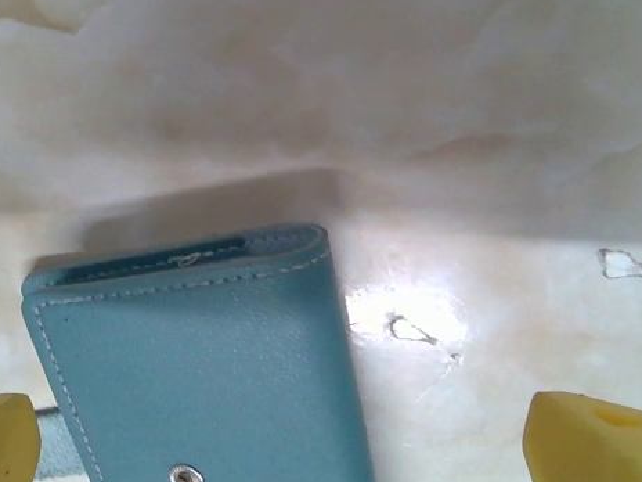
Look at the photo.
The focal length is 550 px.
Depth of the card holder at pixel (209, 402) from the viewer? Roughly 12.2 cm from the viewpoint.
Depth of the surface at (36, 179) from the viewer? Roughly 12.5 cm from the viewpoint.
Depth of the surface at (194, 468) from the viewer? Roughly 12.9 cm from the viewpoint.
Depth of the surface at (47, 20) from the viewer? Roughly 11.2 cm from the viewpoint.
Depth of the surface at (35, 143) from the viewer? Roughly 12.2 cm from the viewpoint.
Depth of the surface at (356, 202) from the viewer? Roughly 12.8 cm from the viewpoint.
